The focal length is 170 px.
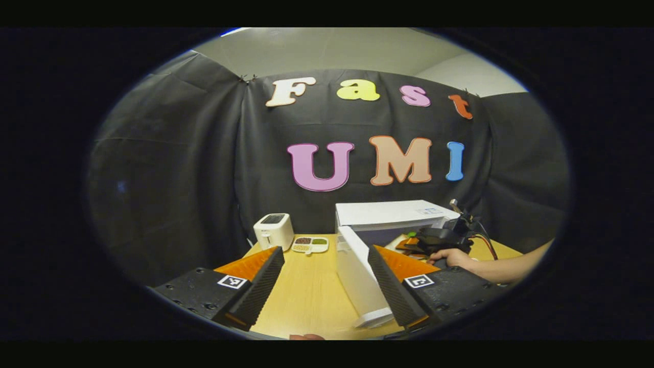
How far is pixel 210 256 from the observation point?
0.56 metres

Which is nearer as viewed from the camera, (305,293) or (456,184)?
(305,293)

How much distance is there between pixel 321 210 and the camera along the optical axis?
799mm

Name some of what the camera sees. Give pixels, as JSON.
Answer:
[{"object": "microwave door", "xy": [357, 276]}]

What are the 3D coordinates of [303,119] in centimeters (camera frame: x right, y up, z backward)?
(-11.0, 36.0, -69.3)

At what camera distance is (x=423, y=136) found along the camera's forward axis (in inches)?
27.17

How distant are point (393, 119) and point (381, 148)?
0.18m

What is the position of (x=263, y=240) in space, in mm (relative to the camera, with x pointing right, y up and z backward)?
(-251, -233, -574)

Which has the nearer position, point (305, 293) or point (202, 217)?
point (305, 293)

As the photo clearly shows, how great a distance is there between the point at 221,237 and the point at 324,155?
2.254ft

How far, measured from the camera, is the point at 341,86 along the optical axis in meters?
0.64

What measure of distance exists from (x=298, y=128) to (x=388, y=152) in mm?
440

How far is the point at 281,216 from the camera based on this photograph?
0.72 m

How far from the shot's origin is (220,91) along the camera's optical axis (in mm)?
547

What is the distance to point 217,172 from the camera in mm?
638

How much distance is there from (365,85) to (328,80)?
181mm

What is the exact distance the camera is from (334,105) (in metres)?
0.67
